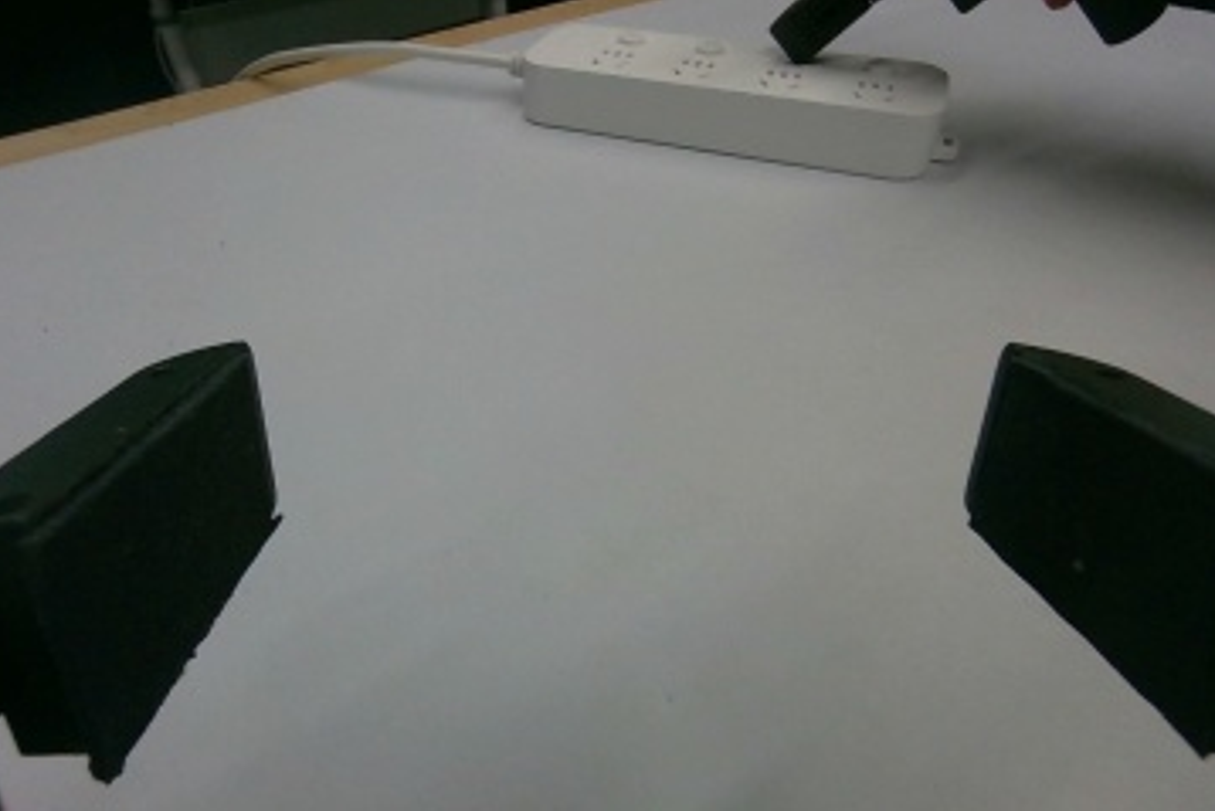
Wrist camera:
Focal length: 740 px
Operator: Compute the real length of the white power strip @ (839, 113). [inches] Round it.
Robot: 8 inches end to end.
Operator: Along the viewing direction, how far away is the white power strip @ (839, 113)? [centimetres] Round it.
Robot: Its depth is about 33 centimetres.
